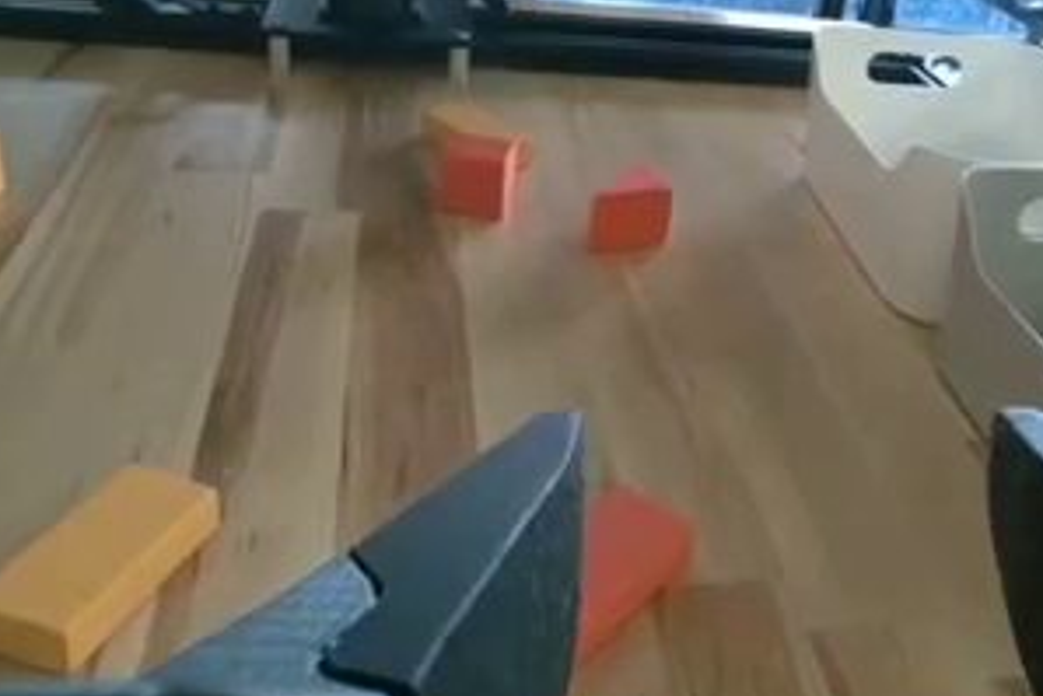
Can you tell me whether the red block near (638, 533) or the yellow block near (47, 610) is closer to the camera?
The yellow block.
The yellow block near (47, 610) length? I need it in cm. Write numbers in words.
Six centimetres.
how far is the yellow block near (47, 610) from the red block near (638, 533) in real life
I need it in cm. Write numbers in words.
Fifteen centimetres.
